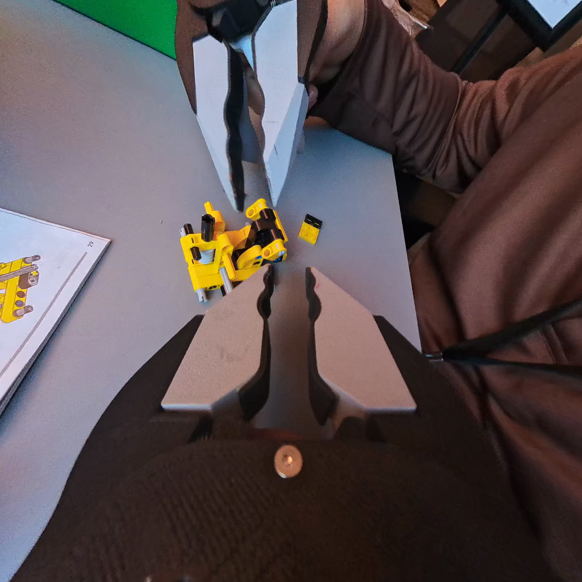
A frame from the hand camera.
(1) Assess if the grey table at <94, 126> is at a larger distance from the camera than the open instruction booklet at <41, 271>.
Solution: yes
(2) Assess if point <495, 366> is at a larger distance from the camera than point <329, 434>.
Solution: yes
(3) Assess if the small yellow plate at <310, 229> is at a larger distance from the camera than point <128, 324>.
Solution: yes
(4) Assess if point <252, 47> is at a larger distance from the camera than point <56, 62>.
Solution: no
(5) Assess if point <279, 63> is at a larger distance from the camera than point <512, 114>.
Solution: no
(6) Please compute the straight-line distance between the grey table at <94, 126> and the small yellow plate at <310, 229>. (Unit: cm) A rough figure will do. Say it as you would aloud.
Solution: eighteen centimetres
